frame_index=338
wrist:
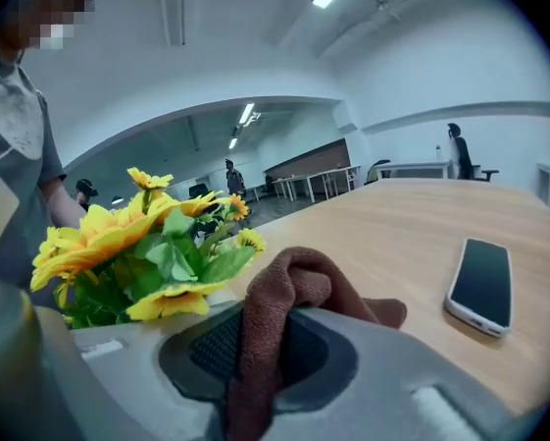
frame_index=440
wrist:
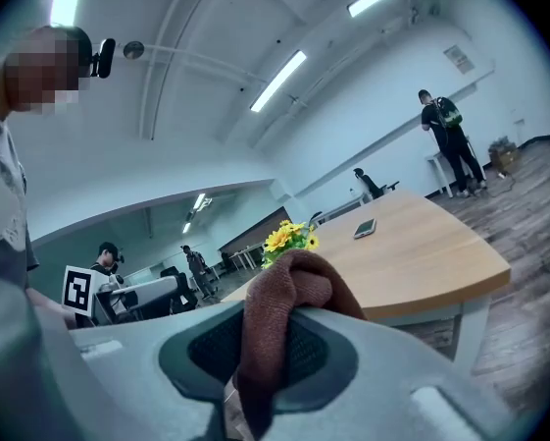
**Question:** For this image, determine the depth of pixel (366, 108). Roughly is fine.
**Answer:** 2.3 m

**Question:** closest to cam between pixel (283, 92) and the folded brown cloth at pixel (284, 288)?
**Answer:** The folded brown cloth at pixel (284, 288)

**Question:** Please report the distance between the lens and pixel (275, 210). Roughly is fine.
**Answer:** 4.4 m

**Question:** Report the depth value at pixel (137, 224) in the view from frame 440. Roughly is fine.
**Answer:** 4.0 m

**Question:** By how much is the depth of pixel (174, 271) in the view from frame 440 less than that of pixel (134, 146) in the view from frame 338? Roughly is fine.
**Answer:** 0.9 m

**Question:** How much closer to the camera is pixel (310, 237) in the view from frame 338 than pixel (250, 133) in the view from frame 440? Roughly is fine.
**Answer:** 3.0 m

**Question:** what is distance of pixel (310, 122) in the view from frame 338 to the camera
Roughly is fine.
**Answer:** 3.6 m

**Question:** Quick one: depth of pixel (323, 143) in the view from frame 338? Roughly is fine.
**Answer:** 3.5 m

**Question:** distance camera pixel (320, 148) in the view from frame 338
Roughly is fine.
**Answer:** 3.7 m

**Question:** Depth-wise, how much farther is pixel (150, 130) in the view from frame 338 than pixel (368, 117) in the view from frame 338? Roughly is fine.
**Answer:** 0.7 m

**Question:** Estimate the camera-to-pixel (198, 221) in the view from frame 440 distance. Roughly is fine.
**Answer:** 5.5 m

